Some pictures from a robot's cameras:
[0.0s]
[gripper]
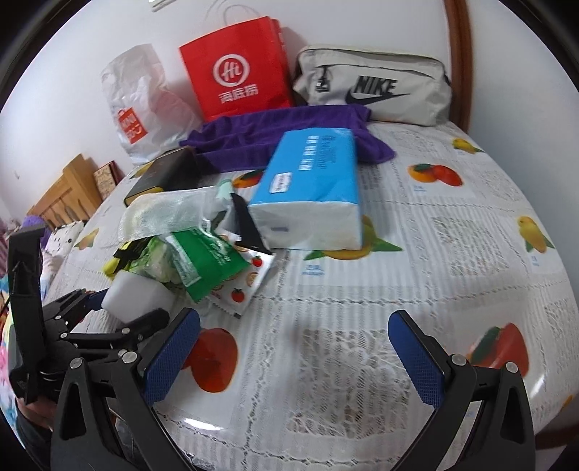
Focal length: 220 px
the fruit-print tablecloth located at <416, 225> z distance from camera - 20.0cm.
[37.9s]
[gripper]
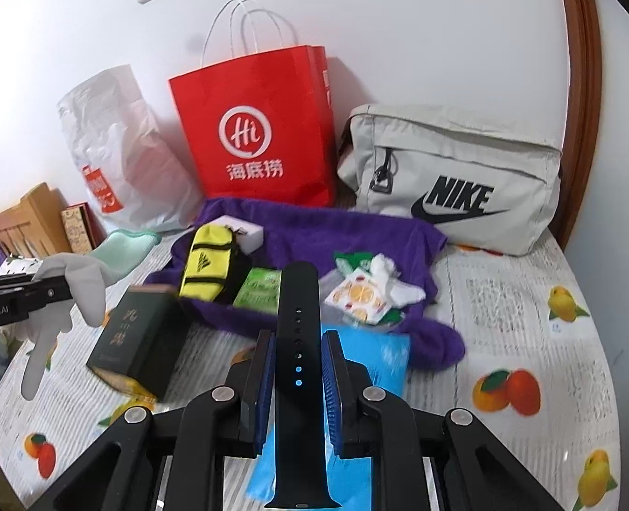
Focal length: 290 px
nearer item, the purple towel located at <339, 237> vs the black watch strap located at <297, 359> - The black watch strap.
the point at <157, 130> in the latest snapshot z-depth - 47.1cm.
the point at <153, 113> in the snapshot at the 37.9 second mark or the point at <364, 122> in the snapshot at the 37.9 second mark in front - The point at <364, 122> in the snapshot at the 37.9 second mark.
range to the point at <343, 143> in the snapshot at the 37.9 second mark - 46.4cm.
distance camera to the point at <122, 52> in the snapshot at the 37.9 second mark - 40.7cm.
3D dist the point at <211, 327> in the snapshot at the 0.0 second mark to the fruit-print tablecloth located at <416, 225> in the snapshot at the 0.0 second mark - 21.4cm.
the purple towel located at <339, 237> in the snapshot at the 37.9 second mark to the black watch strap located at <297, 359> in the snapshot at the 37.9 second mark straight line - 31.3cm.
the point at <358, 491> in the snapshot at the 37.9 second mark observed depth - 13.4cm.
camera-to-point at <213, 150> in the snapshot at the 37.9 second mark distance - 43.1cm.
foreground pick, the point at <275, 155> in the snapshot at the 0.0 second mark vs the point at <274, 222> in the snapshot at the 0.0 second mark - The point at <274, 222> in the snapshot at the 0.0 second mark.
